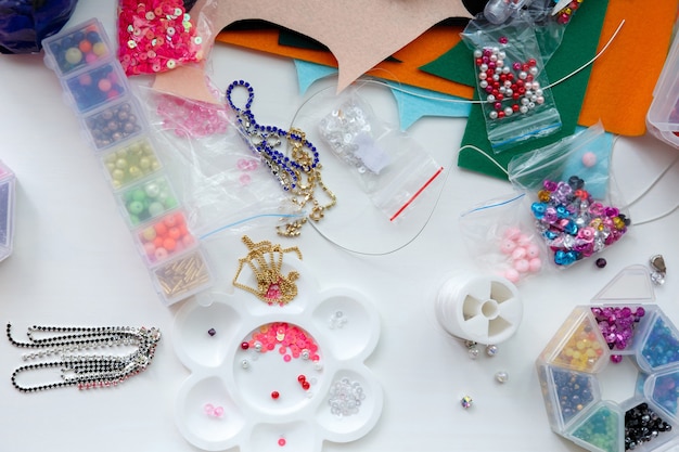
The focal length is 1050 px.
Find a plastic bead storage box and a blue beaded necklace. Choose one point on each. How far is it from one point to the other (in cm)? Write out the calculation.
Plastic bead storage box: at (128, 157), depth ~ 62.4 cm
Blue beaded necklace: at (270, 141), depth ~ 65.5 cm
Difference in the image plane ~ 8.3 cm
Depth difference = 65.5 - 62.4 = 3.1 cm
Total distance = sqrt(difference in the image plane**2 + depth difference**2) = sqrt(8.3**2 + 3.1**2) = 8.9 cm
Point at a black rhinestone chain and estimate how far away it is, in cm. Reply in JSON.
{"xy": [89, 362], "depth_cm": 63.8}
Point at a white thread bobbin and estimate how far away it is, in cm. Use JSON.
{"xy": [478, 308], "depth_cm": 63.4}
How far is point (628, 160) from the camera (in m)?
0.68
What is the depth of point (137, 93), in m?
0.64
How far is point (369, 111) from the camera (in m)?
0.66
